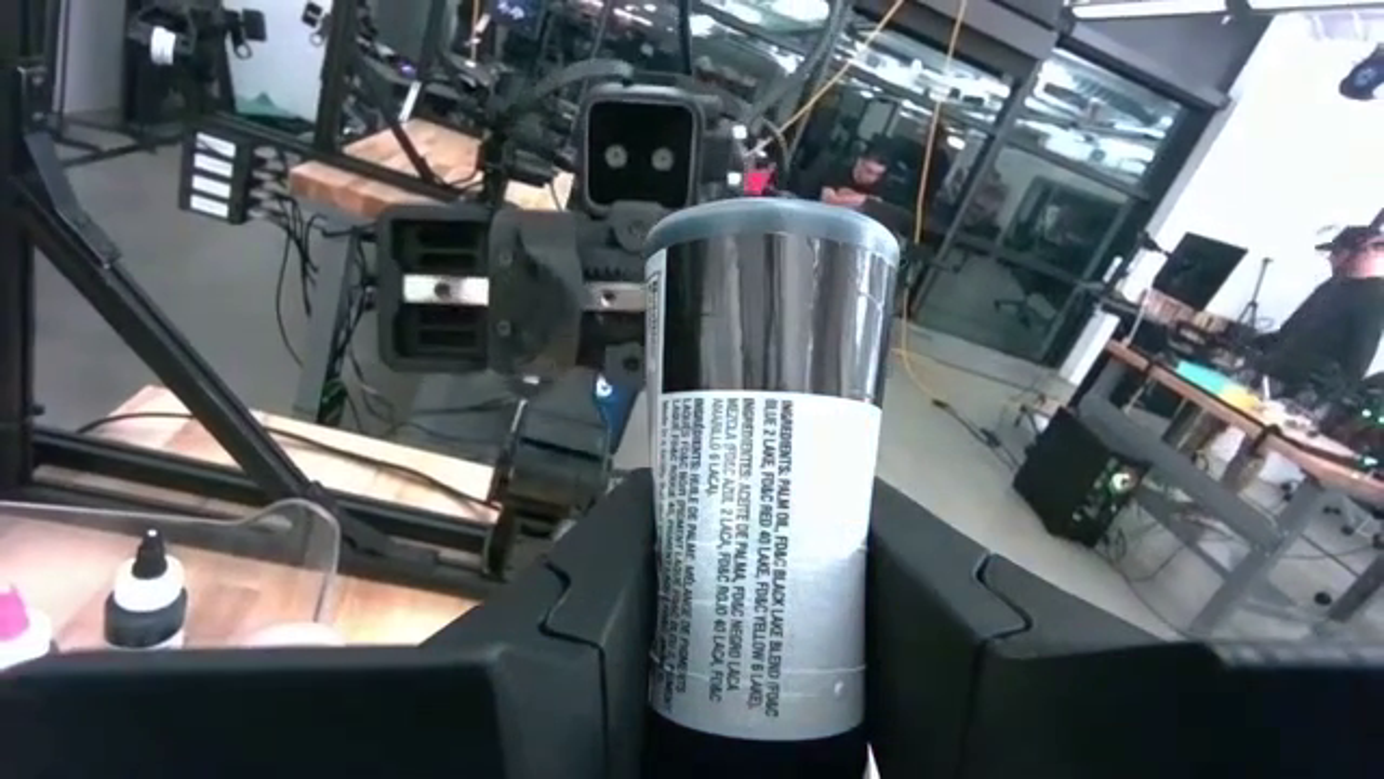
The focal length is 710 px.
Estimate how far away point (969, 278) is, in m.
5.107
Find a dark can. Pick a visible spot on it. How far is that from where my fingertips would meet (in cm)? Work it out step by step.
Where the fingertips would meet: pixel (757, 504), depth ≈ 10.9 cm
Dark can: pixel (755, 468), depth ≈ 7.8 cm
Ahead = object depth - fingertip depth = 7.8 - 10.9 = -3.1 cm
Right of the fingertips ≈ -0.3 cm
Down from the fingertips ≈ -0.9 cm
Straight-line distance = √(ahead² + right² + down²) = √((-3.1)² + (-0.3)² + (-0.9)²) = 3.2 cm
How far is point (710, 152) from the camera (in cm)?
27.9
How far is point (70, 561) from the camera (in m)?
0.456
